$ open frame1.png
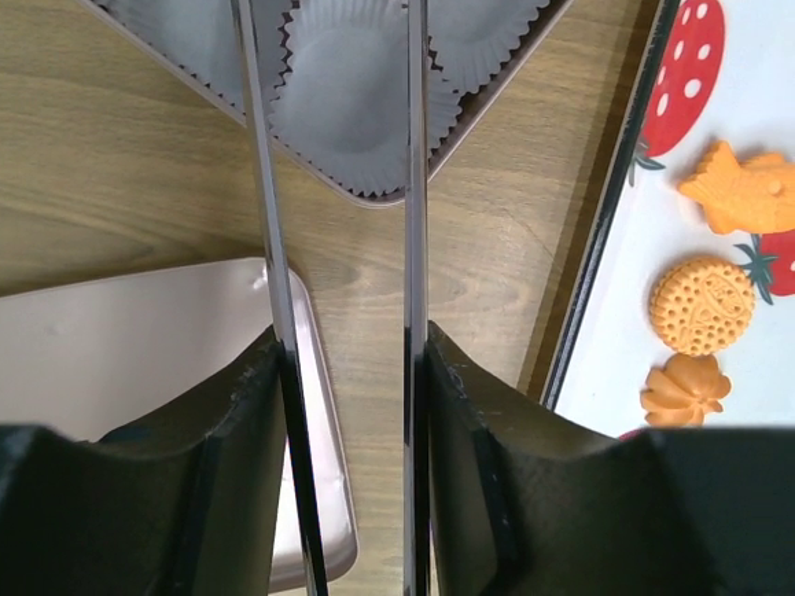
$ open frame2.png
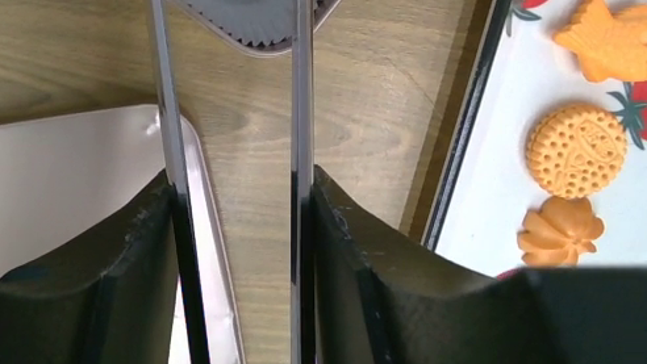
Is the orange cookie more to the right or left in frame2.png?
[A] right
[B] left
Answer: A
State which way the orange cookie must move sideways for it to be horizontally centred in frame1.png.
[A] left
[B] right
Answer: A
